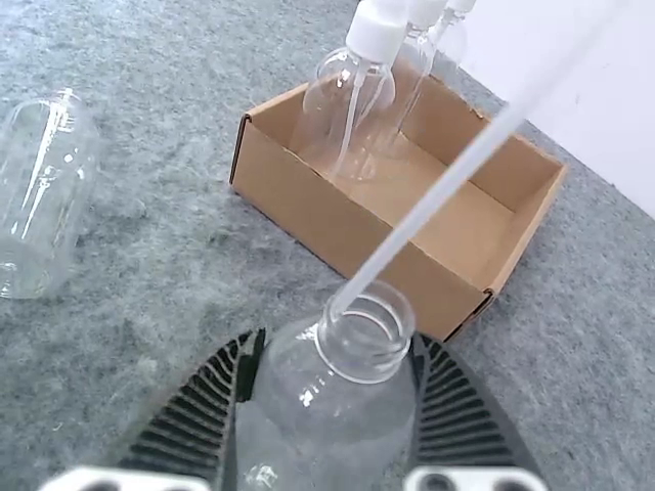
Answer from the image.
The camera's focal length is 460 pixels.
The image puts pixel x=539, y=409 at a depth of 25.9 centimeters.
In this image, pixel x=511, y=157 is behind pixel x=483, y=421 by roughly 25.6 centimeters.
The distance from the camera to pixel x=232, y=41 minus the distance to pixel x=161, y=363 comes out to 18.9 centimeters.
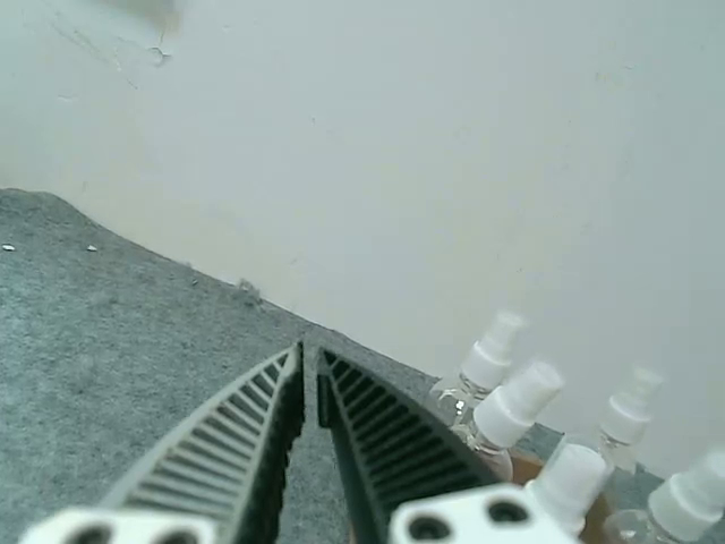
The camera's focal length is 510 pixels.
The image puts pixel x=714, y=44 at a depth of 36.9 centimeters.
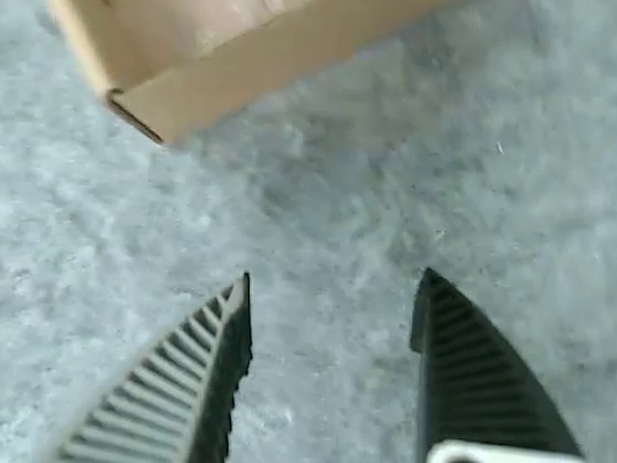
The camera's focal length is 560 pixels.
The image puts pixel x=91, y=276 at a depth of 17.6 centimeters.
